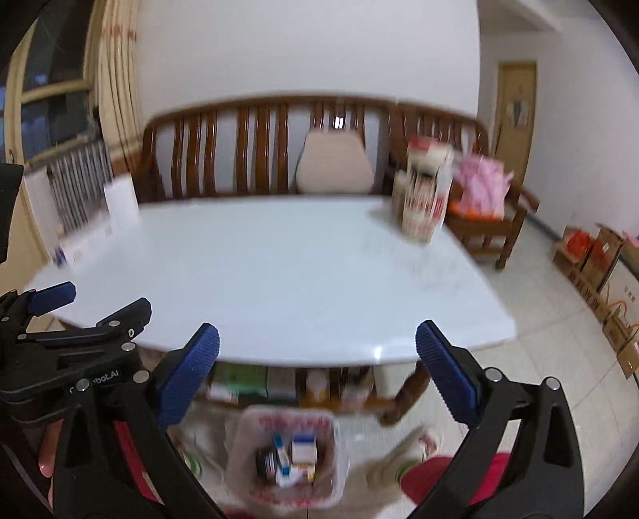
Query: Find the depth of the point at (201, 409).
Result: 602 millimeters
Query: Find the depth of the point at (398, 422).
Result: 551 millimeters
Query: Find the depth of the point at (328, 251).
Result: 430 millimeters
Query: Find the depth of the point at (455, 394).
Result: 71 millimeters
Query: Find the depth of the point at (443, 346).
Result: 89 millimeters
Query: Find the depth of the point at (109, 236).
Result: 463 millimeters
